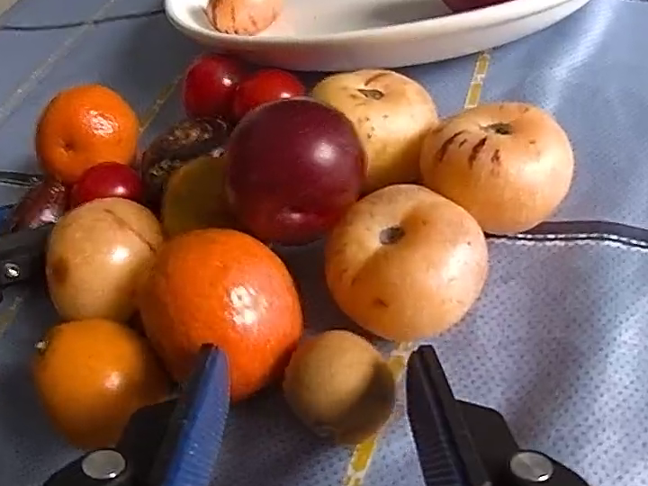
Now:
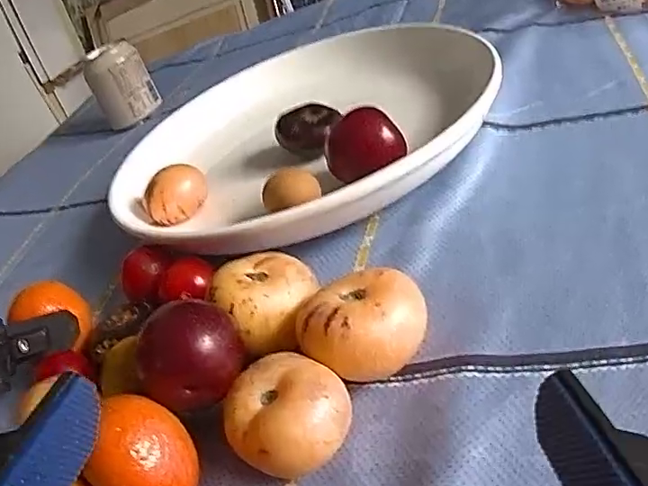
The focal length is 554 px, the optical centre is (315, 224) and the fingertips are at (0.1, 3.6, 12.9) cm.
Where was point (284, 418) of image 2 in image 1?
[414, 264]
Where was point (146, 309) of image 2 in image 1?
[221, 125]
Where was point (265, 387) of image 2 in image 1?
[387, 222]
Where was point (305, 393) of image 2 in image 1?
[444, 235]
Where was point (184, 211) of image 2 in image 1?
[256, 22]
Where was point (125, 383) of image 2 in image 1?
[200, 215]
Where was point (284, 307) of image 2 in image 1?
[405, 132]
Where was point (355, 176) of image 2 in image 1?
[471, 5]
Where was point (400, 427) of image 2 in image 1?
[533, 294]
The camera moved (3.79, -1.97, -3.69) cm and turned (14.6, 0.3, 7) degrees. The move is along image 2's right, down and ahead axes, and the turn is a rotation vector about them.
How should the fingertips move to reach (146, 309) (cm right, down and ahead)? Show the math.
In image 1: (221, 125)
Lens distortion: too large to triangulate
Estimated depth ≈ 25.6 cm
Right of the camera ≈ -8.2 cm
Down from the camera ≈ 4.1 cm
Offset = (right, down, depth) - fingertips = (-8.2, 4.1, 25.6) - (0.1, 3.6, 12.9) = (-8.3, 0.5, 12.7) cm
Between the fingers? no
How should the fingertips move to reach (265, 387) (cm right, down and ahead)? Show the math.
In image 1: (387, 222)
Lens distortion: small
Corrected for the turn = (387, 222) rotated by (-14.6, -0.3, -7) degrees = (394, 357)
Parallax in x = 394 - 265 = 129 px
Pixels from centre = 394 - 315 = 79 px
Depth = (focal length * move right - pixels from centre * move ahead) / parallax = (554 * 3.79 - 79 * (-3.69)) / 129 = (2099.66 - (-291.51)) / 129 = 2391.17 / 129 = 18.5 cm
Right of the camera ≈ -1.7 cm
Down from the camera ≈ 5.6 cm
Offset = (right, down, depth) - fingertips = (-1.7, 5.6, 18.5) - (0.1, 3.6, 12.9) = (-1.8, 2.0, 5.6) cm
Between the fingers? no
